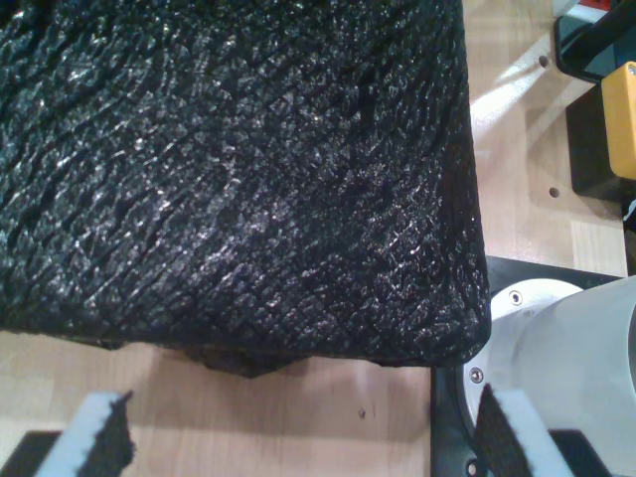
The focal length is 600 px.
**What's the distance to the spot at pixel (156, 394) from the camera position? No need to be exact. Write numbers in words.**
two hundred ninety-six millimetres

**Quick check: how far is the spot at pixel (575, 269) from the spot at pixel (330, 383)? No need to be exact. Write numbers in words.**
one hundred seventy-seven millimetres

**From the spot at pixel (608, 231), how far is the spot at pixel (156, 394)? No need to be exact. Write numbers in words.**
three hundred three millimetres

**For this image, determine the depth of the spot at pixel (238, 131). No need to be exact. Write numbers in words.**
two hundred thirty-eight millimetres

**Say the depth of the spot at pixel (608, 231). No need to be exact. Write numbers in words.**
four hundred six millimetres

